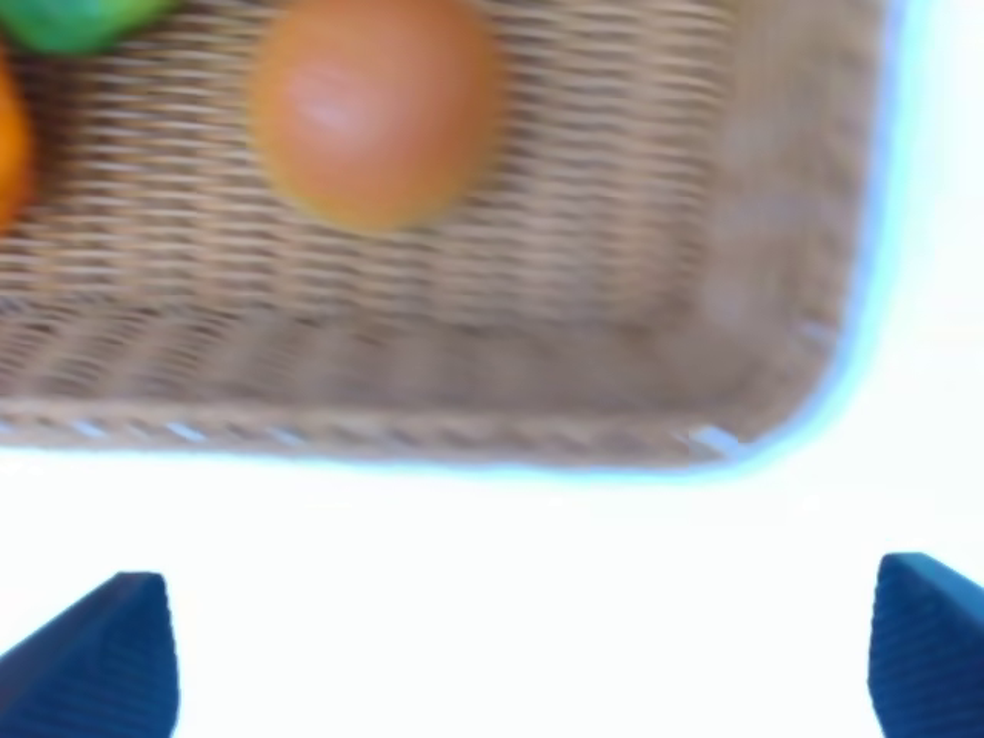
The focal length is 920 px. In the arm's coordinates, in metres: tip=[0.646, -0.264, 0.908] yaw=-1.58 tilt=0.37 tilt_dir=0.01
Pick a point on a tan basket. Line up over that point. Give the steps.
Tan basket: at (631, 303)
Where the gripper would land: (506, 456)
Error right in the image: about 0.040 m
Error up in the image: about 0.049 m
Image right, in the arm's axes = (cos(yaw), sin(yaw)) = (cos(-1.58), sin(-1.58)) = (-0.009, -1.000)
Image up, in the arm's axes = (-sin(yaw), cos(yaw)) = (1.000, -0.009)
Move = error right * image right + error up * image up = 0.040 * (-0.009, -1.000) + 0.049 * (1.000, -0.009) = (0.049, -0.040) m
Goal = tip + move = (0.646, -0.264) + (0.049, -0.040) = (0.695, -0.304) m
Length of the move = sqrt(0.049^2 + (-0.040)^2) = 0.063 m
Lined up before the move (within 0.02 m)? 0.063 >= 0.02, so no
